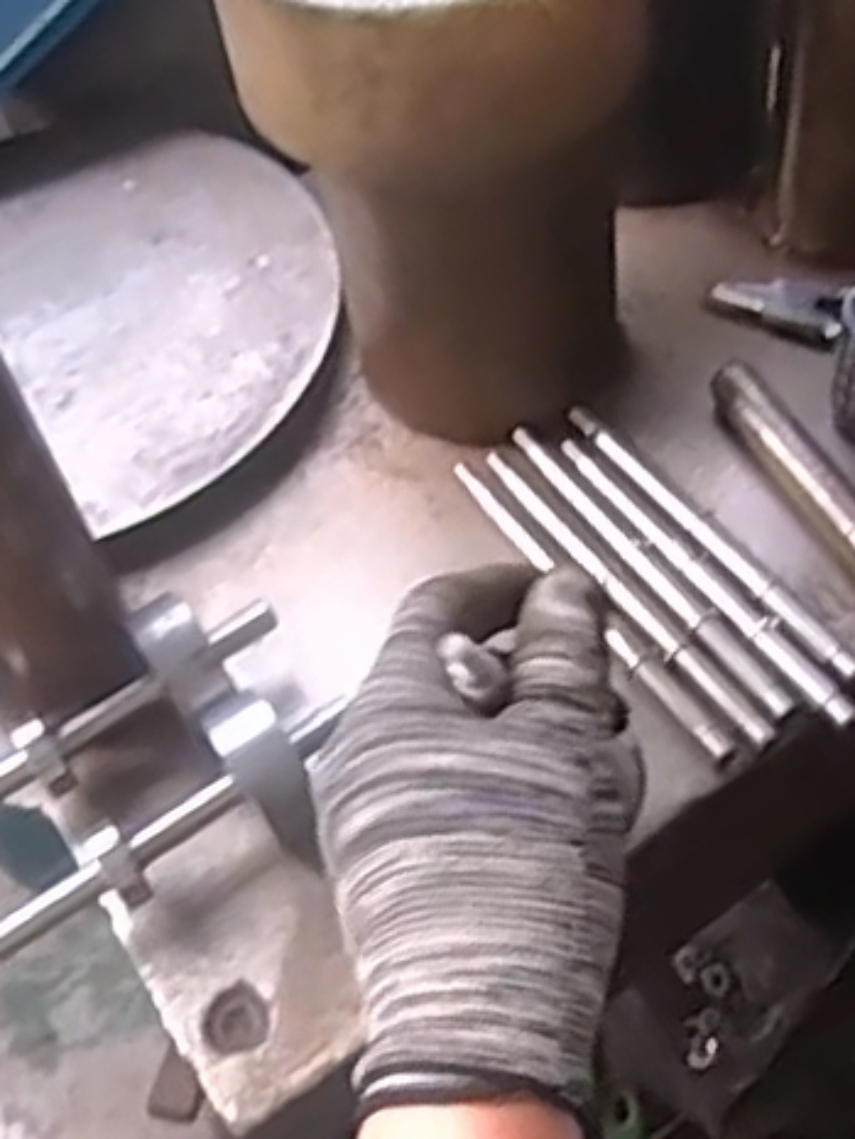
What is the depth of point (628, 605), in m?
0.538
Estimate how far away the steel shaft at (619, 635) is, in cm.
54.3
